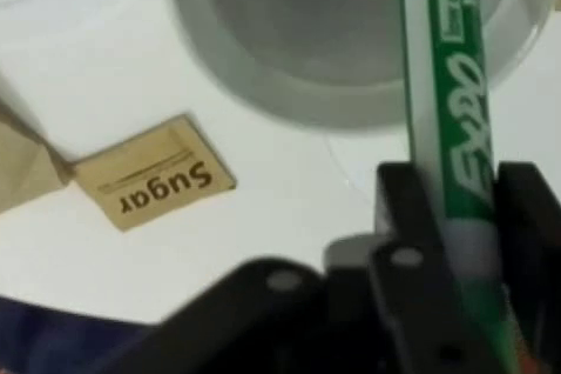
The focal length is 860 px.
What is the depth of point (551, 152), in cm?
37.2
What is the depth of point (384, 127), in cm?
22.1
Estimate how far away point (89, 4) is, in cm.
31.9
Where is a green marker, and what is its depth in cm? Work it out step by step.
Position in the image: (446, 95)
Opposite edges: (409, 141), (490, 133)
Size in pixels = √((490 − 409)² + (141 − 133)²) = 81 px
Actual size ≈ 1.6 cm
Distance from the camera = focal length × actual size ÷ size in pixels = 860 × 1.6 ÷ 81 = 17.0 cm
